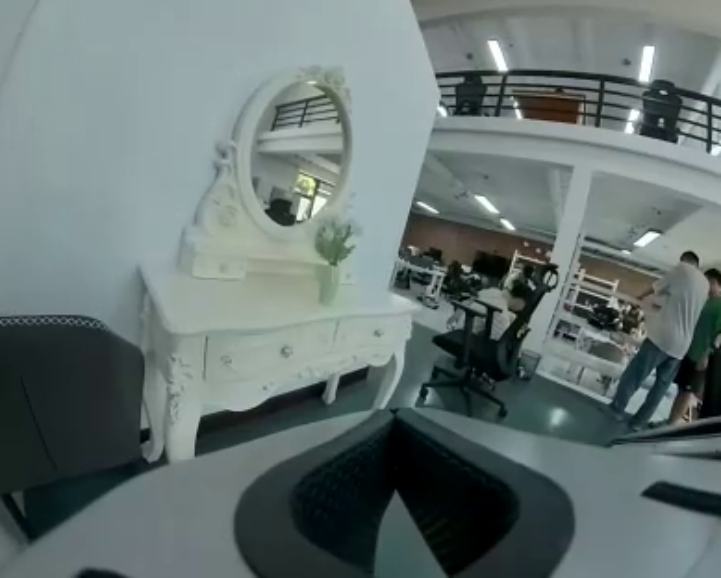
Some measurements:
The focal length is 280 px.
### I want the one farther from the camera, the point at [143, 226] or the point at [543, 139].
[A] the point at [543, 139]
[B] the point at [143, 226]
A

### How far off is the small vase at [332, 263] from whoever took this picture?
[A] 412 millimeters
[B] 848 millimeters
B

### Say the depth of the point at [290, 297].
[A] 395 millimeters
[B] 180 millimeters
[C] 82 millimeters
[D] 867 millimeters
D

### Which one is more distant from the lens: the point at [241, 302] or the point at [627, 382]?
[A] the point at [241, 302]
[B] the point at [627, 382]
B

### I'd like to know the distance between the small vase at [332, 263] and the point at [290, 297].
[A] 277 millimeters
[B] 170 millimeters
B

### Need to know if the point at [291, 47] is further from the camera than the point at [139, 410].
[A] Yes
[B] No
A

### what is distance between the point at [543, 139] and the point at [241, 302]
[A] 9545 millimeters
[B] 5737 millimeters
[C] 2072 millimeters
[D] 3448 millimeters
D

